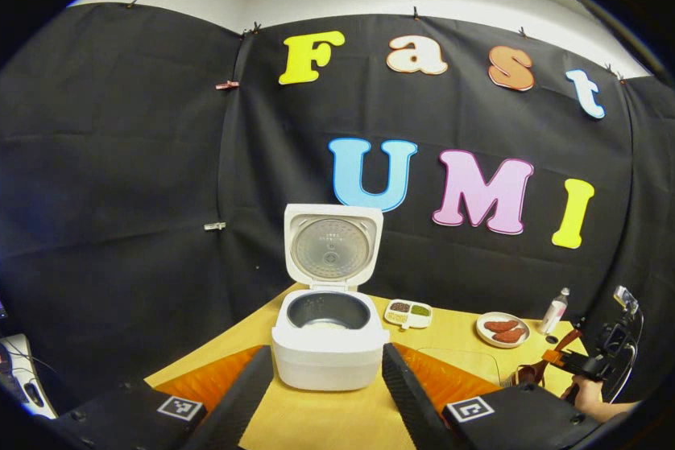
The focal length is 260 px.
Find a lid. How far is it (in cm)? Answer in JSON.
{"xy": [333, 231], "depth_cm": 63.5}
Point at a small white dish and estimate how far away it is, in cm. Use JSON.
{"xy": [494, 315], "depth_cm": 73.4}
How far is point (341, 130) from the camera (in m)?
0.919
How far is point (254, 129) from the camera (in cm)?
101.2
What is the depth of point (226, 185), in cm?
106.7
